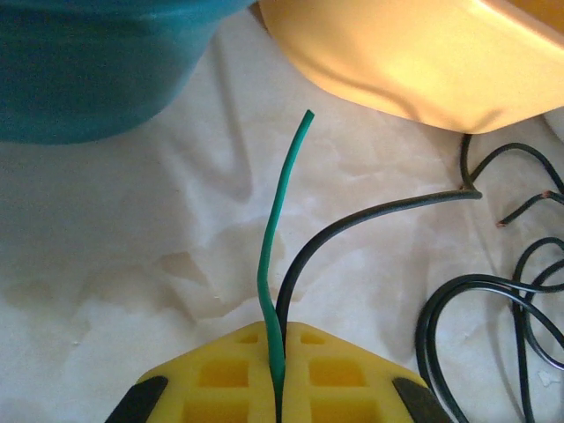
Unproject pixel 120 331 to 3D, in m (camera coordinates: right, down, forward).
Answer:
(-0.041, 0.031, 0.090)

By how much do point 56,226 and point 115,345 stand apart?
34 mm

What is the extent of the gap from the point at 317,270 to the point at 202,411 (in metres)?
0.067

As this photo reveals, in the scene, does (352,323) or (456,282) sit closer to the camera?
(352,323)

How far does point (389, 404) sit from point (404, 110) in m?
0.116

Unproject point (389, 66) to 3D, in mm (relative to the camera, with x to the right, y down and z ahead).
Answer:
(36, -47, 110)

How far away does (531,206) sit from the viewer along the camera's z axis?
18.8cm

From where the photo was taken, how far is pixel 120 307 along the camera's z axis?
3.59 inches

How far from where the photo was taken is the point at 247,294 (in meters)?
0.107

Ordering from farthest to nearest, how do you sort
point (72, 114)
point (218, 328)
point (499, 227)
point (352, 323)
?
1. point (499, 227)
2. point (352, 323)
3. point (218, 328)
4. point (72, 114)

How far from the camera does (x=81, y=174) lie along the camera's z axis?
95 millimetres

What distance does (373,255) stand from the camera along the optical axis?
0.433ft

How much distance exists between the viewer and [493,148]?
18.5 centimetres

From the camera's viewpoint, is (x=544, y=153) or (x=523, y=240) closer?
(x=523, y=240)

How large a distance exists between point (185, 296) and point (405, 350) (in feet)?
0.277

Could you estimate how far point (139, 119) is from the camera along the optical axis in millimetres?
95

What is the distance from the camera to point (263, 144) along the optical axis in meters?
0.122

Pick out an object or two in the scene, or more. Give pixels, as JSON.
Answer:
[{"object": "green cable", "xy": [281, 192]}]
